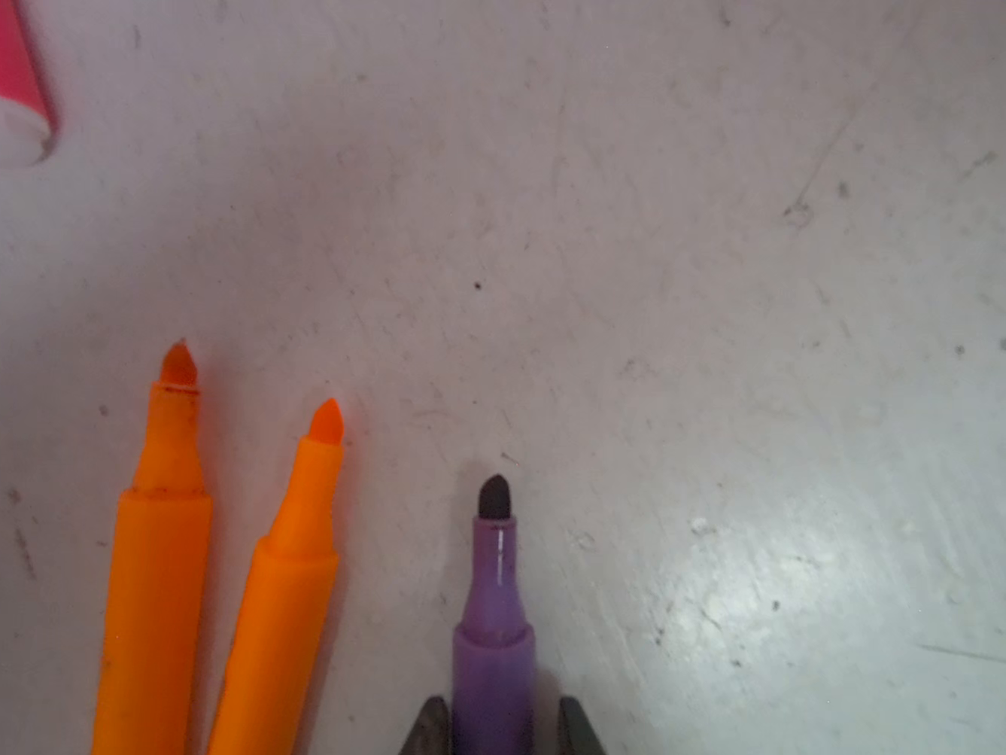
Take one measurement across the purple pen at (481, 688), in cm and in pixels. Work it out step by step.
Real span ≈ 1.4 cm
Opposite edges: (453, 688), (533, 689)
Span in the image = sqrt((533 - 453)^2 + (689 - 688)^2) = 80 px
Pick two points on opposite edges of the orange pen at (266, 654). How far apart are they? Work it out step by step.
Real span ≈ 1.4 cm
Opposite edges: (231, 646), (312, 666)
Span in the image = sqrt((312 - 231)^2 + (666 - 646)^2) = 83 px
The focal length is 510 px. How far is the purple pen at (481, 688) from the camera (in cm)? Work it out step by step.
Depth = focal length * real span / span in the image = 510 * 1.4 / 80 = 8.9 cm
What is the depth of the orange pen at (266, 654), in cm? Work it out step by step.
Depth = focal length * real span / span in the image = 510 * 1.4 / 83 = 8.6 cm
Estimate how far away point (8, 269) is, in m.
0.10
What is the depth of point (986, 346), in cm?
9.0
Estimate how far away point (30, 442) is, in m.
0.10
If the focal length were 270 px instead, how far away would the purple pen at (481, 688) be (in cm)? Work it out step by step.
Depth = focal length * real span / span in the image = 270 * 1.4 / 80 = 4.7 cm
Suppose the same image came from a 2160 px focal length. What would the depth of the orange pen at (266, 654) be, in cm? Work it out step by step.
Depth = focal length * real span / span in the image = 2160 * 1.4 / 83 = 36.4 cm
